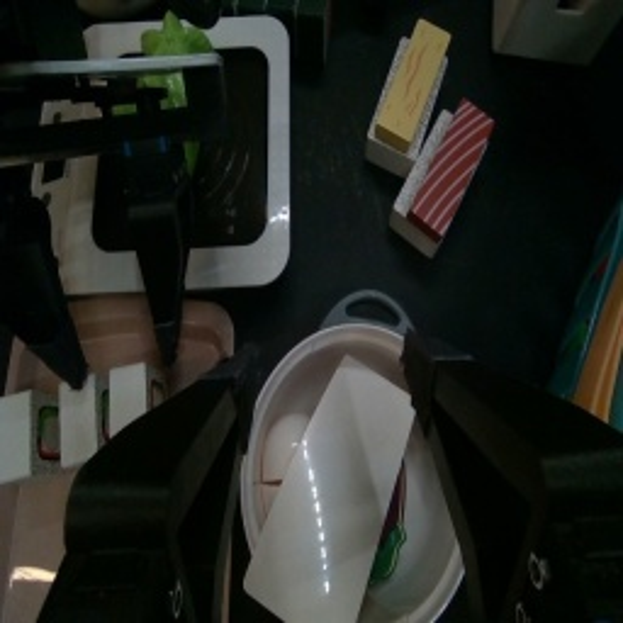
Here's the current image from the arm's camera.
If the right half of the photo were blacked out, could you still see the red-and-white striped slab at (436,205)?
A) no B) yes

A) no

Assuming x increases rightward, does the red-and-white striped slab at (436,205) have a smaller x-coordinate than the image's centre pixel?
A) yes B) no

B) no

